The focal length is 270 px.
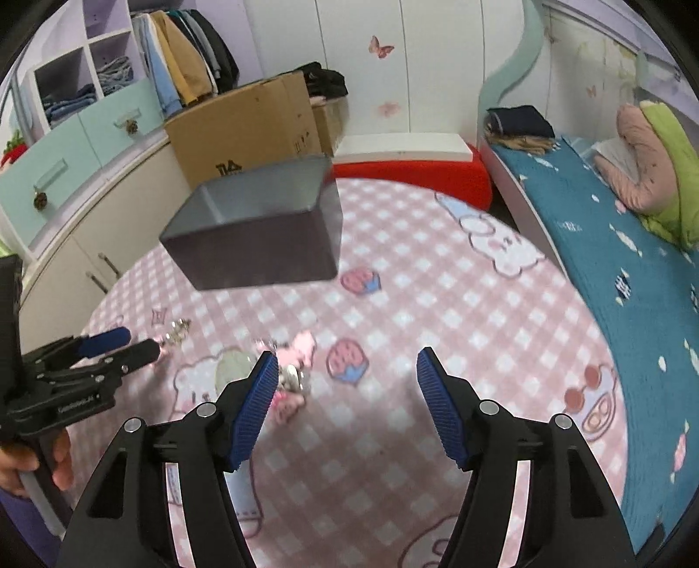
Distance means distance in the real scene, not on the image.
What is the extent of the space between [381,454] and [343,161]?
1.239 metres

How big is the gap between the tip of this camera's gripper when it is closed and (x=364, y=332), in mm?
54

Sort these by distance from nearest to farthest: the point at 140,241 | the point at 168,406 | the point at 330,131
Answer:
the point at 168,406, the point at 140,241, the point at 330,131

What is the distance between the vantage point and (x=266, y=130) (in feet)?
2.255

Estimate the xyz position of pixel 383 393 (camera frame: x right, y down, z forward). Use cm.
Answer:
(2.3, 6.1, 15.2)

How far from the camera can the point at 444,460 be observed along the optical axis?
11.9 cm

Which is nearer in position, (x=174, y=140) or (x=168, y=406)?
(x=168, y=406)

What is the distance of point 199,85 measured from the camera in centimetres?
75.1

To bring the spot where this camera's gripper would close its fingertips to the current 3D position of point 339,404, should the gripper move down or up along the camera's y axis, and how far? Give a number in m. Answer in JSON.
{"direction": "down", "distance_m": 0.032}

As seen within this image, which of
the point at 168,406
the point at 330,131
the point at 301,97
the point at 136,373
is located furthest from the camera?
the point at 330,131

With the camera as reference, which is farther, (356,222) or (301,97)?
(301,97)

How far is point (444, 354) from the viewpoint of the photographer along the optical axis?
6.32 inches

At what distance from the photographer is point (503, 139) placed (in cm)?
94.8

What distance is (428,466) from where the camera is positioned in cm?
11.9

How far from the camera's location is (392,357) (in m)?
0.166

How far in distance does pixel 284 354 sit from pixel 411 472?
0.107 meters

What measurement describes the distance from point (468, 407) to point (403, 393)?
7.9 cm

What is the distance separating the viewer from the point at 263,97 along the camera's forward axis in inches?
23.43

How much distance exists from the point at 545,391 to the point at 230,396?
175 mm

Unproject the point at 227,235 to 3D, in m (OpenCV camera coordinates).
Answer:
(-0.085, -0.040, 0.181)

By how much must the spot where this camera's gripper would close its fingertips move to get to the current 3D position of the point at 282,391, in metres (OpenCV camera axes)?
(-0.039, 0.025, 0.025)

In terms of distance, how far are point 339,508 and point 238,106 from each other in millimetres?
888

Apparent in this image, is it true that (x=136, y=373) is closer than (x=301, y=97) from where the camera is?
Yes

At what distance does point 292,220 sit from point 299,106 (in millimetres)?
863

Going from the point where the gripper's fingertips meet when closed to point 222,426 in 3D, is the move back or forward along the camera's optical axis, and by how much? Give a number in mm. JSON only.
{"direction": "back", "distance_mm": 60}

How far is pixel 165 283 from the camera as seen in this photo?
25.7 centimetres

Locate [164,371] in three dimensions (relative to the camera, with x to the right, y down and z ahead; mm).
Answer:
(-152, 68, 183)
